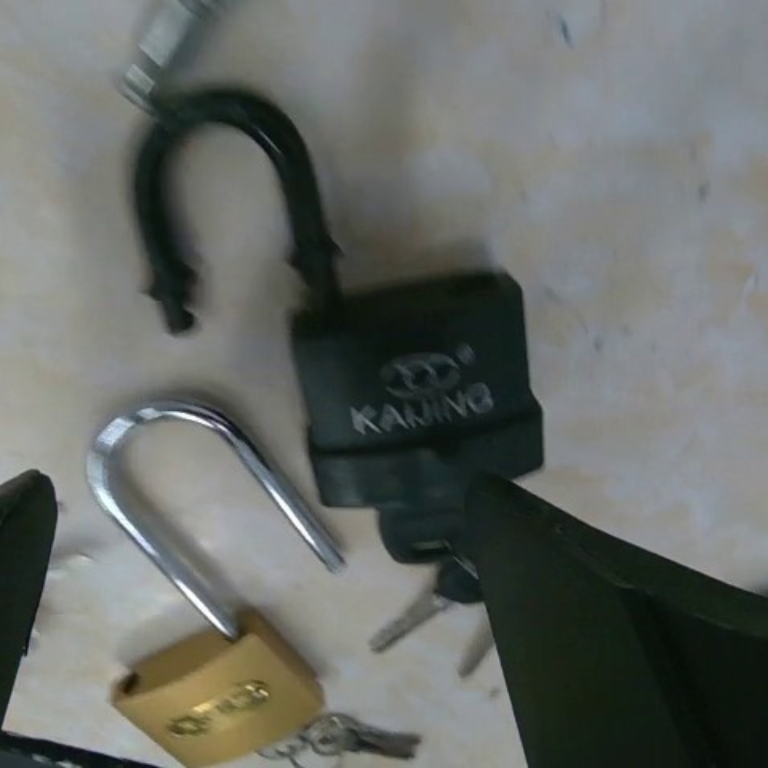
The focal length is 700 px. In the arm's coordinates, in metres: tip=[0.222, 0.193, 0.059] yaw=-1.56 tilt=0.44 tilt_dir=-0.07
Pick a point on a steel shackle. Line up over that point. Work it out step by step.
Steel shackle: pixel (200, 415)
Where the gripper would land: (261, 401)
Offset right in the picture ≈ -0.016 m
Offset up in the picture ≈ -0.002 m
Picture right, in the arm's axes = (cos(yaw), sin(yaw)) = (cos(-1.56), sin(-1.56)) = (0.011, -1.000)
Picture up, in the arm's axes = (-sin(yaw), cos(yaw)) = (1.000, 0.011)
Move = offset right × picture right + offset up × picture up = -0.016 × (0.011, -1.000) + (-0.002) × (1.000, 0.011) = (-0.002, 0.016) m
New position = tip + move = (0.222, 0.193) + (-0.002, 0.016) = (0.220, 0.209) m
Distance to move = √((-0.002)² + 0.016²) = 0.016 m
Lined up before moving (within 0.02 m)? 0.016 < 0.02, so yes
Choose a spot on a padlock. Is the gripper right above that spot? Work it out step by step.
Padlock: pixel (220, 695)
Where the gripper would land: (261, 401)
Offset right in the picture ≈ -0.013 m
Offset up in the picture ≈ -0.101 m
Picture right, in the arm's axes = (cos(yaw), sin(yaw)) = (cos(-1.56), sin(-1.56)) = (0.011, -1.000)
Picture up, in the arm's axes = (-sin(yaw), cos(yaw)) = (1.000, 0.011)
Move = offset right × picture right + offset up × picture up = -0.013 × (0.011, -1.000) + (-0.101) × (1.000, 0.011) = (-0.101, 0.012) m
New position = tip + move = (0.222, 0.193) + (-0.101, 0.012) = (0.121, 0.205) m
Distance to move = √((-0.101)² + 0.012²) = 0.102 m
Lined up (within 0.02 m)? 0.102 ≥ 0.02, so no
